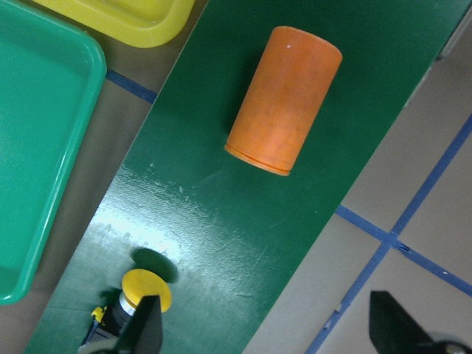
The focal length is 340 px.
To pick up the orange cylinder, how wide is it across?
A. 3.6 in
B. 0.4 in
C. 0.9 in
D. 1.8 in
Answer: D
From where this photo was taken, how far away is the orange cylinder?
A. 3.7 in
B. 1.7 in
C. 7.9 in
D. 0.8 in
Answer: C
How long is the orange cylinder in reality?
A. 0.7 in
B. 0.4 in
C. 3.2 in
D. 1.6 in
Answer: C
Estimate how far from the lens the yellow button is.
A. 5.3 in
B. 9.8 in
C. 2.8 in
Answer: B
